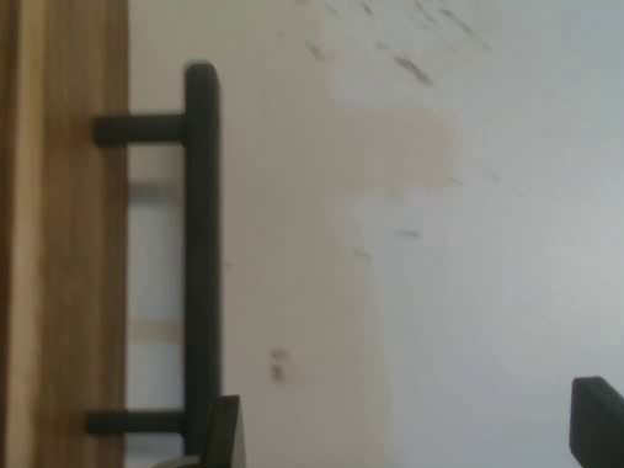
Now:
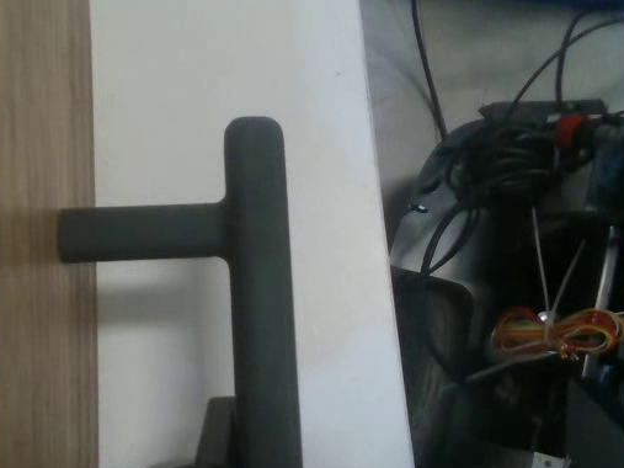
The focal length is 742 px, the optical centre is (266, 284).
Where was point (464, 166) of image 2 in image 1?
out of view
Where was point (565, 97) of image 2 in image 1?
out of view
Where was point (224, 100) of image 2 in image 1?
out of view
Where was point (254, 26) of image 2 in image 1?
out of view
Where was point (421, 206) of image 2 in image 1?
out of view
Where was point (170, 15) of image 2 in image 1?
out of view
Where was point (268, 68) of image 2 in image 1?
out of view
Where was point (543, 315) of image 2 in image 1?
out of view
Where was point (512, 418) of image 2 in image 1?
out of view
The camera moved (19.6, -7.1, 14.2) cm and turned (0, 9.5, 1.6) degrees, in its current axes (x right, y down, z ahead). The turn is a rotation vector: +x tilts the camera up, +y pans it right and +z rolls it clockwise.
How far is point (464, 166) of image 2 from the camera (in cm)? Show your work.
In image 1: out of view, so can't triangulate
Depth: about 69.4 cm
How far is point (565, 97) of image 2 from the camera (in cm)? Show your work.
In image 1: out of view, so can't triangulate
Depth: about 86.9 cm
